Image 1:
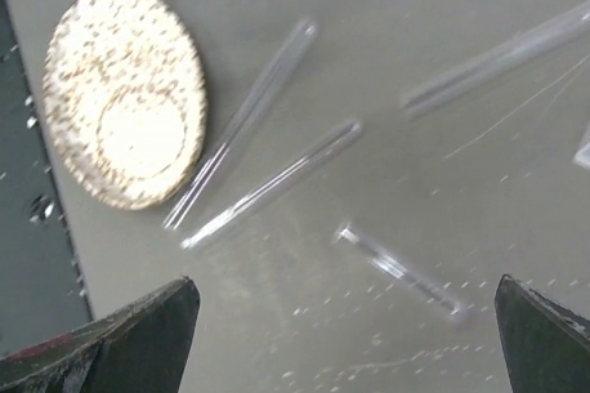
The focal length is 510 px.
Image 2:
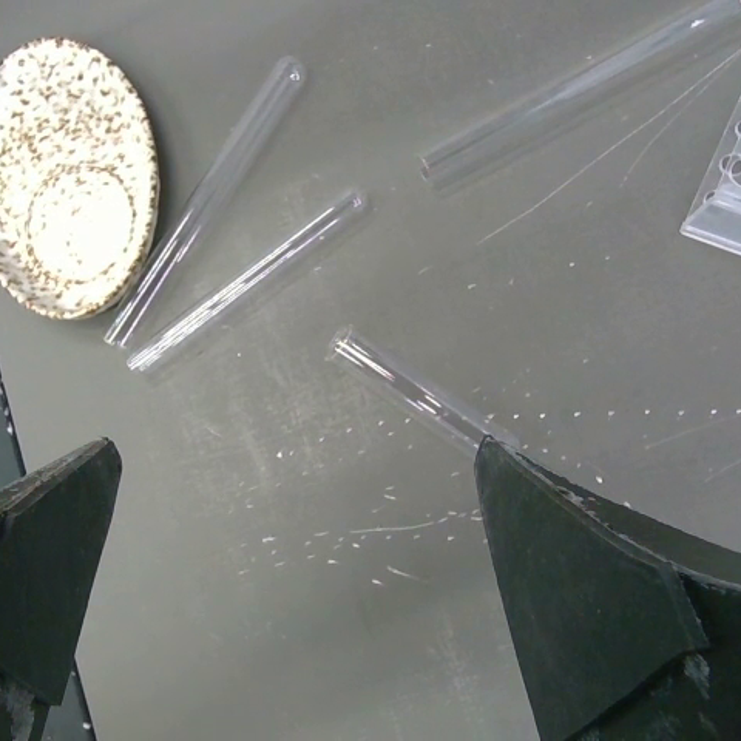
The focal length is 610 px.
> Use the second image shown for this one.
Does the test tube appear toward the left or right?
left
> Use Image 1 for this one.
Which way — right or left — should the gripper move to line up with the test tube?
right
